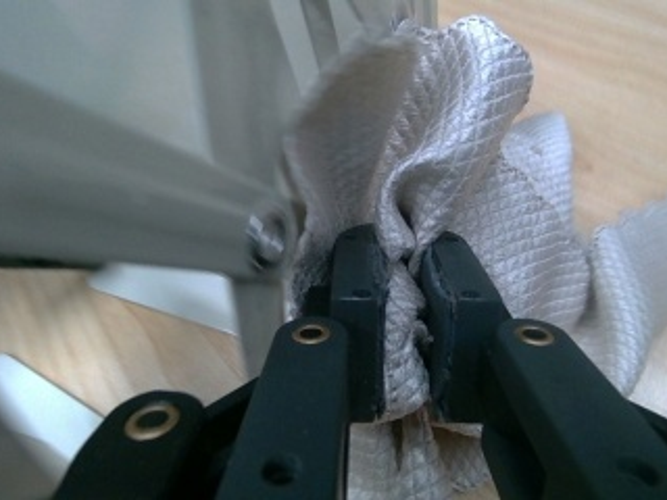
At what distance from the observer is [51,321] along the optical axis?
194 millimetres

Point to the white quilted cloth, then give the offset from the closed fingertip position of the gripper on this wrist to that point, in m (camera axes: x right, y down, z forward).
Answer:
(461,134), offset (0.010, -0.030, -0.022)

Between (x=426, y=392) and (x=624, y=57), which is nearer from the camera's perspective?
(x=426, y=392)

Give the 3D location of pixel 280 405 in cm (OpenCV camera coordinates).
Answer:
(-0.7, 2.0, 5.8)

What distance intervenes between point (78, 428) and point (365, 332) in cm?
13.9

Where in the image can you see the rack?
[232,115]

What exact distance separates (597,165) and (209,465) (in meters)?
0.176

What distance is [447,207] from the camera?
0.316 feet

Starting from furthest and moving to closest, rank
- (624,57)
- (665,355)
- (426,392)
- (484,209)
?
(624,57)
(665,355)
(484,209)
(426,392)

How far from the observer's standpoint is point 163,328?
18.0cm

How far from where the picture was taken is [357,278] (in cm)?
8.4

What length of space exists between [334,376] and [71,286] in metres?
0.178

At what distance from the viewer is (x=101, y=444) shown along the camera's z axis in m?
0.056

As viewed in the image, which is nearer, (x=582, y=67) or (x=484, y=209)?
(x=484, y=209)

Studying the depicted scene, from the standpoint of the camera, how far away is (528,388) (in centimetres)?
5.9

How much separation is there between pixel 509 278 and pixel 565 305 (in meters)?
0.024

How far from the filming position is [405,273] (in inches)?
3.74

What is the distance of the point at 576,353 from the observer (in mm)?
66

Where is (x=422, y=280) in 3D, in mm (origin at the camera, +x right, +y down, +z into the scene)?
(18, 6, 93)
